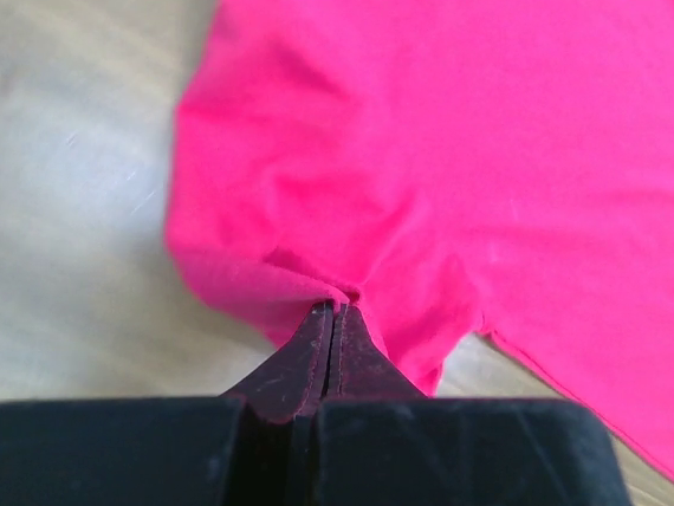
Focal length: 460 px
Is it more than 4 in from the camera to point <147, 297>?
Yes.
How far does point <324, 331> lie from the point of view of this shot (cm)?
12 cm.
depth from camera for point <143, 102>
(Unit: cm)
18 cm.
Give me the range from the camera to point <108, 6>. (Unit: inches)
7 in.
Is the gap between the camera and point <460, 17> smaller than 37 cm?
Yes.
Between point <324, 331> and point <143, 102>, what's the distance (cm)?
12 cm.
